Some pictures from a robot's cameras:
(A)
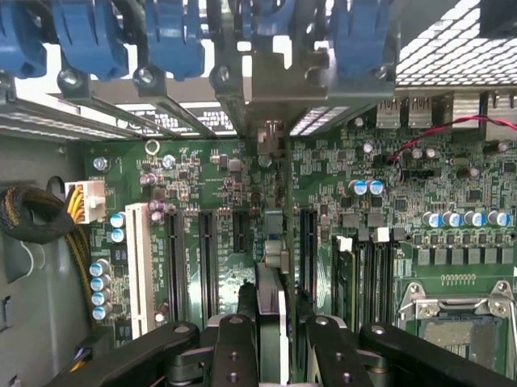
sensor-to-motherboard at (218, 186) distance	7.6 inches
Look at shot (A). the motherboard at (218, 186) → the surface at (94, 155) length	3.1 inches
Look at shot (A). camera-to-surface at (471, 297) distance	7.8 inches
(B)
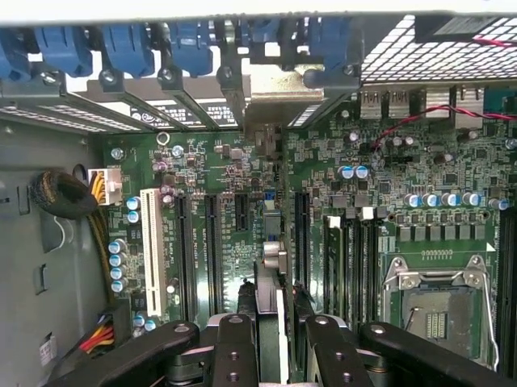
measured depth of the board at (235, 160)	8.6 inches
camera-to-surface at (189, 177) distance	8.6 inches
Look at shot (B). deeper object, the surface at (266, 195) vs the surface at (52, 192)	The surface at (266, 195)
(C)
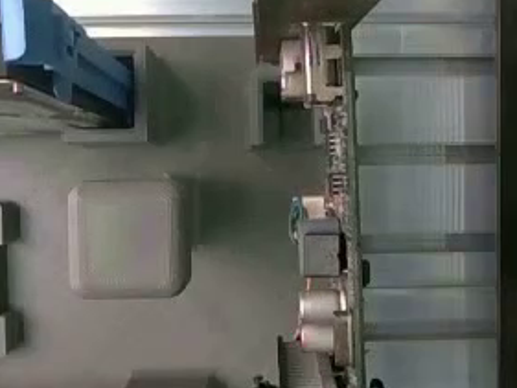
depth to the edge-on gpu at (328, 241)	5.7 inches
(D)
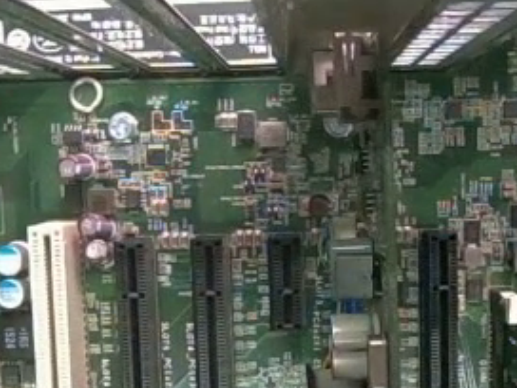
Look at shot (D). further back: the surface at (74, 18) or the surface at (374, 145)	The surface at (374, 145)
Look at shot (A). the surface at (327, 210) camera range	7.7 inches
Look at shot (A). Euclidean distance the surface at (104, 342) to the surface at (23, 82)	6.4 inches
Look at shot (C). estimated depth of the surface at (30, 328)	10.1 inches
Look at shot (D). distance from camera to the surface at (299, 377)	8.1 inches
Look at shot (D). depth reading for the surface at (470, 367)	7.9 inches
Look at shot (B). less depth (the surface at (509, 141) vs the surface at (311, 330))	The surface at (311, 330)
